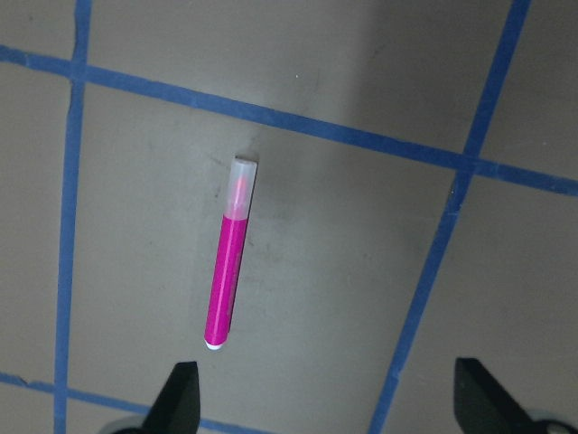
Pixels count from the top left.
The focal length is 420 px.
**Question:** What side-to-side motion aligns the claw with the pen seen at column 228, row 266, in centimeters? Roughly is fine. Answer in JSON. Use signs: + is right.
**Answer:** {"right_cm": -5}

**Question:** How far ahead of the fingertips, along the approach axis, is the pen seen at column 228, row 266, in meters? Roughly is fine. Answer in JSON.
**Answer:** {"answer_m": 0.11}

